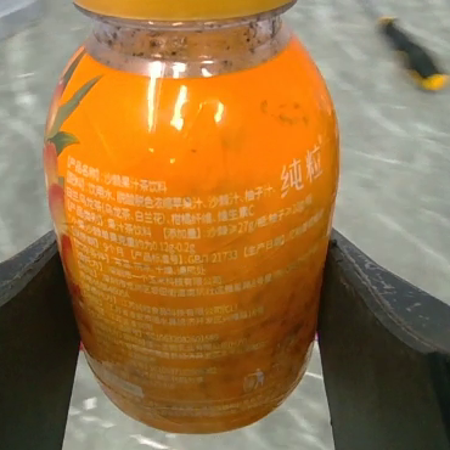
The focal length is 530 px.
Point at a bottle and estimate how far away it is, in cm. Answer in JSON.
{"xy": [191, 148], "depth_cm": 8.6}
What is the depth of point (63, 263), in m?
0.111
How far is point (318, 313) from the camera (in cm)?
12.9
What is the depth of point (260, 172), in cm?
9.0
